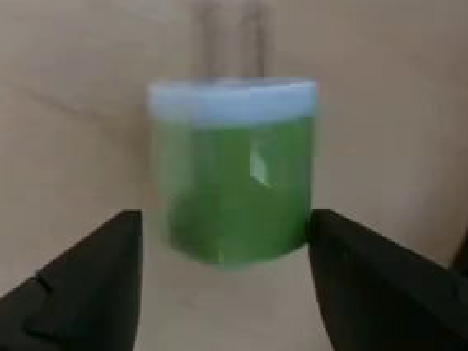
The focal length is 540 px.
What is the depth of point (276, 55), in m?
0.130
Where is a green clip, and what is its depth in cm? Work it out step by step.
Pixel: (233, 177)
Endpoints: (152, 133), (313, 133)
Size in pixels = 313 - 152 = 161 px
Actual size ~ 3.3 cm
Depth = focal length * actual size / size in pixels = 540 * 3.3 / 161 = 11.1 cm
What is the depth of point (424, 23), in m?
0.136
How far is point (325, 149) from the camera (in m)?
0.136
